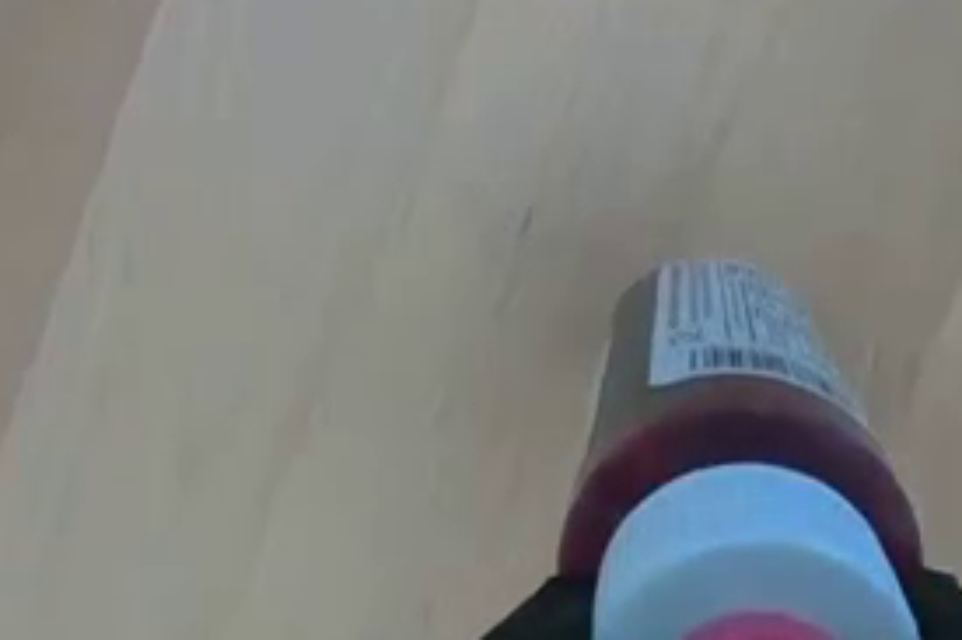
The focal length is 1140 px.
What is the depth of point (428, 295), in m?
0.19
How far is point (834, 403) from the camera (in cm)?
11.1
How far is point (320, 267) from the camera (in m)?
0.19
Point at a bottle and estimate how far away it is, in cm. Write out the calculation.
Location: (739, 522)
Edge pixels: (596, 613), (907, 613)
Size in pixels = 907 - 596 = 311 px
Real size ≈ 2.4 cm
Distance from the camera = focal length · real size / size in pixels = 1140 · 2.4 / 311 = 8.8 cm
